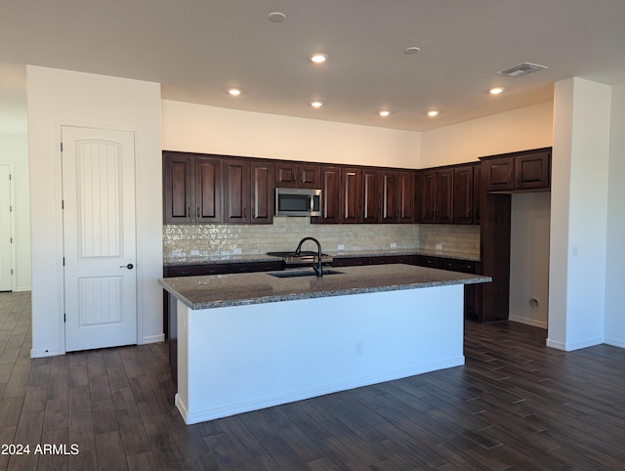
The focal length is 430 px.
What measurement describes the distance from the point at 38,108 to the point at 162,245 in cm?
193

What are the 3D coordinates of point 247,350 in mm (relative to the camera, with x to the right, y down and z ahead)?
(-490, 866, 3283)

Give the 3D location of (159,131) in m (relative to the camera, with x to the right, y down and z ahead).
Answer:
(-1.78, -1.21, 5.05)

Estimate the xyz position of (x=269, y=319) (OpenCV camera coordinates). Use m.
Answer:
(-0.34, 0.65, 3.37)

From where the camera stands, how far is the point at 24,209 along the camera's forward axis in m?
8.64

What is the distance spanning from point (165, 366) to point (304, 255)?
247 centimetres

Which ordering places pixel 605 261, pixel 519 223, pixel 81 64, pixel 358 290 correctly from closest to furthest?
pixel 358 290
pixel 81 64
pixel 605 261
pixel 519 223

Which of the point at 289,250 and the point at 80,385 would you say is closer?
the point at 80,385

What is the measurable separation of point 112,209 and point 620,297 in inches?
233

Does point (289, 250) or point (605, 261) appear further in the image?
point (289, 250)

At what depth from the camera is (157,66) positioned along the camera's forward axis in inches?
174

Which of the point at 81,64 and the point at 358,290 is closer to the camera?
the point at 358,290

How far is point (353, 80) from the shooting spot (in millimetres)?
4840

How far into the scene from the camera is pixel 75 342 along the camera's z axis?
4.72m

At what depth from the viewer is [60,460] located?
2.61 m

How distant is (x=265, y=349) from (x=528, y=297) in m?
4.41

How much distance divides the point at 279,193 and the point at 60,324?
310 centimetres

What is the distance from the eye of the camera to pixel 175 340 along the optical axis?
144 inches

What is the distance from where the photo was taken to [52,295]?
462 cm

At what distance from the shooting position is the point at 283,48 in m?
3.90

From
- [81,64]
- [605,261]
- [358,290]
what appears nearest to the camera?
[358,290]

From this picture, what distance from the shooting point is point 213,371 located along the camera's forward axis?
3158 millimetres

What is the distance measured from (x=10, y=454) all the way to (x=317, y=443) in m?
1.90
